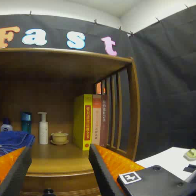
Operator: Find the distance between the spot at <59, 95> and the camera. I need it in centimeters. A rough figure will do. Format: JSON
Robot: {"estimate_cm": 76}
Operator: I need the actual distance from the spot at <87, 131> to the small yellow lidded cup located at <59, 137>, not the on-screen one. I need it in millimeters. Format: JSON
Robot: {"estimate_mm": 174}
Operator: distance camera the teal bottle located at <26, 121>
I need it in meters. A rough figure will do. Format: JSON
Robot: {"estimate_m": 0.60}
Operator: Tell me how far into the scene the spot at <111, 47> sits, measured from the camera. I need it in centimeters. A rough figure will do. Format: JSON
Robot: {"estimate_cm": 173}
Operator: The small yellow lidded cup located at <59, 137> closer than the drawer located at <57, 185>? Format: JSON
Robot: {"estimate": false}
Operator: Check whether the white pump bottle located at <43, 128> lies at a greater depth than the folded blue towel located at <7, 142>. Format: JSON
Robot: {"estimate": true}
